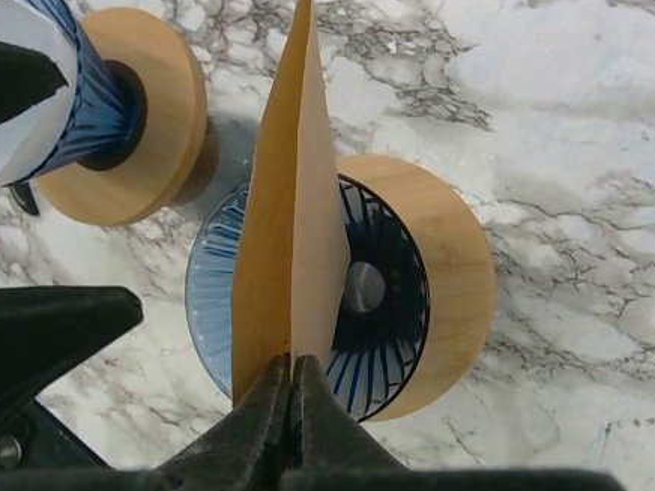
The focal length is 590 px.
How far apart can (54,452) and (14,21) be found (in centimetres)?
39.6

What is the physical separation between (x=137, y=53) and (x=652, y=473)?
1.240 feet

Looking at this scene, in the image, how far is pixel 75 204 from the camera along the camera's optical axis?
1.082 feet

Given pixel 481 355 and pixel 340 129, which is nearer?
pixel 481 355

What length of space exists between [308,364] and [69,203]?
250mm

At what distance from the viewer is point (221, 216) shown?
223 millimetres

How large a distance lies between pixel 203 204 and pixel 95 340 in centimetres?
33.7

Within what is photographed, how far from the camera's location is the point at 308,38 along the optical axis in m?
0.129

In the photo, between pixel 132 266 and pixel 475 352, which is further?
pixel 132 266

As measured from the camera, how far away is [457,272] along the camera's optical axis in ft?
0.815

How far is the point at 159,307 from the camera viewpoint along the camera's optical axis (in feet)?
1.563

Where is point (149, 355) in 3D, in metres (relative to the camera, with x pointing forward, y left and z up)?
(0.477, 0.146, -0.090)

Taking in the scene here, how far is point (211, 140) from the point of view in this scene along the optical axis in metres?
0.361

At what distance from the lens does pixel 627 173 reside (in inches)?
14.10

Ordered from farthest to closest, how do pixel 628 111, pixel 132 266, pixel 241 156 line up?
pixel 132 266
pixel 241 156
pixel 628 111

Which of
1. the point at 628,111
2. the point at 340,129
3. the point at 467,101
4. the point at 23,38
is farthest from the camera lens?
the point at 340,129

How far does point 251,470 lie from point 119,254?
17.83 inches

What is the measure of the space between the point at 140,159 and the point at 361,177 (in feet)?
0.409

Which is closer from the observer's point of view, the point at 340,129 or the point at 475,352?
the point at 475,352

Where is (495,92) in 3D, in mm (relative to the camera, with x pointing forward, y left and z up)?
(392, -109, 99)

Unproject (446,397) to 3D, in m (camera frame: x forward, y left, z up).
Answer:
(0.385, -0.079, -0.101)

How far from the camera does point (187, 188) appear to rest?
360 millimetres

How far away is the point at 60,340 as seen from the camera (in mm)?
129
